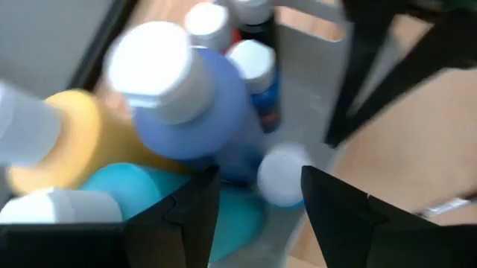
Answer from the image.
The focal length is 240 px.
which is farther from the gripper fingertips, the teal bottle at (127,189) or the yellow bottle at (71,149)? -> The yellow bottle.
Quick one: is the blue bottle at (209,112) right or left of the gripper in the frame? -> Left.
To head to the blue bottle at (209,112), should the teal bottle at (127,189) move down or up in the image? -> Up.
